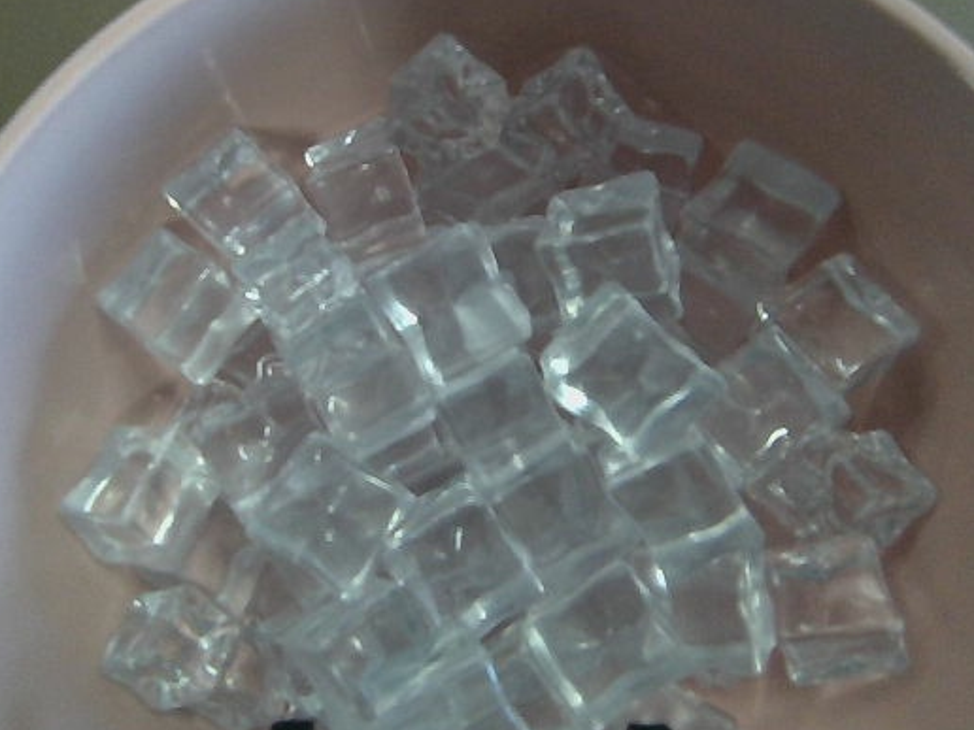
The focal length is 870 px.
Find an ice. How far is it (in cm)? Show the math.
Pixel: (835, 608)
Opposite edges: (826, 539), (848, 679)
Size in the image = sqrt((848 - 826)**2 + (679 - 539)**2) = 142 px
True size ~ 2.9 cm
Depth = focal length * true size / size in the image = 870 * 2.9 / 142 = 17.8 cm
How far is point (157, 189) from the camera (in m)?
0.17
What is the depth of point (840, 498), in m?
0.18
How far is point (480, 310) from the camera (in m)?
0.17
